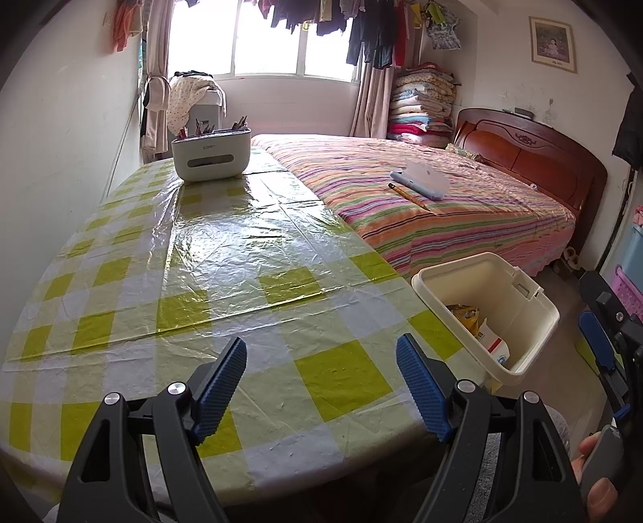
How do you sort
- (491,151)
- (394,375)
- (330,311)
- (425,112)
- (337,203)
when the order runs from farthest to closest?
(425,112) > (491,151) > (337,203) > (330,311) > (394,375)

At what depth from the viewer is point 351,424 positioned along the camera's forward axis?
0.458ft

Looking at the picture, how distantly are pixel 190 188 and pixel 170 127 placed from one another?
1.607 meters

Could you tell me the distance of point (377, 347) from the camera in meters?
0.194

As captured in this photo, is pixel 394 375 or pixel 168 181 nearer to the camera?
pixel 394 375

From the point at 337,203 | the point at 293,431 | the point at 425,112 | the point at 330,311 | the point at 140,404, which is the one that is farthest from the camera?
the point at 425,112

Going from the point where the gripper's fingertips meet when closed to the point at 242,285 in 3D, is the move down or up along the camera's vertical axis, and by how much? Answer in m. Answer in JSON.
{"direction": "up", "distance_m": 0.022}

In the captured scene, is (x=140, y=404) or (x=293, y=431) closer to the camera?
(x=140, y=404)

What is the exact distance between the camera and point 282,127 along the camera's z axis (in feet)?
7.797

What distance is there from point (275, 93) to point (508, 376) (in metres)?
2.888

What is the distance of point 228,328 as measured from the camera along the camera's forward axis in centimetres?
19.8

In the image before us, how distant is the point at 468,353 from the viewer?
0.189 meters

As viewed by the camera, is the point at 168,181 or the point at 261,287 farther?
the point at 168,181

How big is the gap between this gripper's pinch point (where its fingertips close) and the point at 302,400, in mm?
58

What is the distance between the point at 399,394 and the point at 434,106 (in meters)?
2.878

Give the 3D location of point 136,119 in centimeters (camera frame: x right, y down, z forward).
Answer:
(-115.6, -96.3, 98.5)

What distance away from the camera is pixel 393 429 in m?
0.136

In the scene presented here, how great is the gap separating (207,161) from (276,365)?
20.15 inches

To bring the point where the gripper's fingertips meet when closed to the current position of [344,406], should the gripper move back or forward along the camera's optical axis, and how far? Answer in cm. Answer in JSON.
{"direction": "forward", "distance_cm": 2.0}

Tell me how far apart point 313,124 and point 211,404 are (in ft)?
9.766

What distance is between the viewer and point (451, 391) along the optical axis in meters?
0.070

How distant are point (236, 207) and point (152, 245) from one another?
0.166 meters

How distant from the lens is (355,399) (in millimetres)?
155

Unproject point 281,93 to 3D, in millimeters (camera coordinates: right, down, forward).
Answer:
(-431, -1949, 2132)

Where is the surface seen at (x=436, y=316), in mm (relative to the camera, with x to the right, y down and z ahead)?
(114, 43, 224)

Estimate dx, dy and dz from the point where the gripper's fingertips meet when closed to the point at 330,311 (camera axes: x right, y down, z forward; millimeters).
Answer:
(9, 0, 94)

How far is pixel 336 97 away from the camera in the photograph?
2.362 meters
